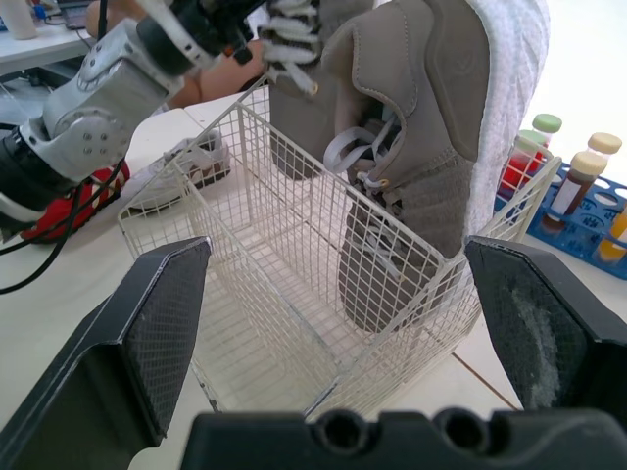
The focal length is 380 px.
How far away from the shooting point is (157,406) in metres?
0.068

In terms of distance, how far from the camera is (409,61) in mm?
177

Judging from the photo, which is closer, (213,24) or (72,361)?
(72,361)

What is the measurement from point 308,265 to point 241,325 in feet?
0.332

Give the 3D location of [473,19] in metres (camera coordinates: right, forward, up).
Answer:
(0.076, 0.176, 0.101)

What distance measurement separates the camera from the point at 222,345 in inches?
14.72

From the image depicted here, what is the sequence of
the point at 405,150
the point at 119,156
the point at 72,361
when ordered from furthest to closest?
the point at 119,156 → the point at 405,150 → the point at 72,361

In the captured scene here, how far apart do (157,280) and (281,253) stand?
38.3cm

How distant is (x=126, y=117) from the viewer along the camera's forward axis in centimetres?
27.5

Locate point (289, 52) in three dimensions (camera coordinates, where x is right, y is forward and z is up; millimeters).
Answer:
(-15, 251, 121)

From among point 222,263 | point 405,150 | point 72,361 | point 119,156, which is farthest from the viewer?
point 222,263

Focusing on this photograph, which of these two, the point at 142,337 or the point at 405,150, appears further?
the point at 405,150

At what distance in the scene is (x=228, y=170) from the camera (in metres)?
0.552

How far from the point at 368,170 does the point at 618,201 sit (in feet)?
1.307

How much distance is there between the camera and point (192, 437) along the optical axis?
0.049 meters

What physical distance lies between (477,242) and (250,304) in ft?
1.091

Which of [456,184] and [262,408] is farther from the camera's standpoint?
[262,408]

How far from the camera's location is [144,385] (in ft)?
0.210

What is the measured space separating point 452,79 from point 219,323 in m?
0.312

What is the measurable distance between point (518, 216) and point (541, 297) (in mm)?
204

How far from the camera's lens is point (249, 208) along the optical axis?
17.78 inches

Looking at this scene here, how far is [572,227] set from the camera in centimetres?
45.2

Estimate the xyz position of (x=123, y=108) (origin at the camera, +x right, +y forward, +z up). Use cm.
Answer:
(-13.3, 26.8, 8.9)
